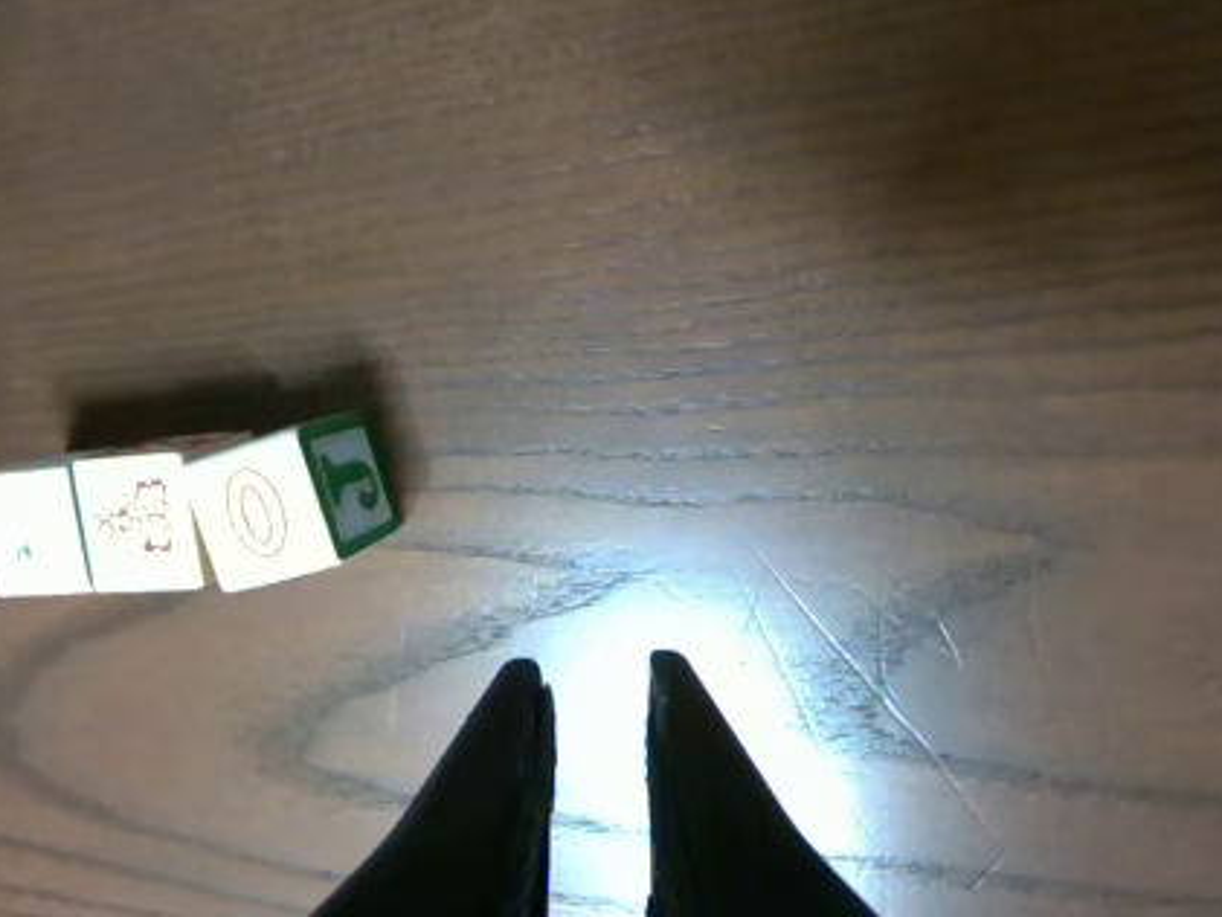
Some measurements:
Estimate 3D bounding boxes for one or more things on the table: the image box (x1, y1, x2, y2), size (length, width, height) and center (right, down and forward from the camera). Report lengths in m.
1. white toy block: [189, 412, 401, 592]; [0.032, 0.030, 0.030]; [-0.068, 0.008, 0.209] m

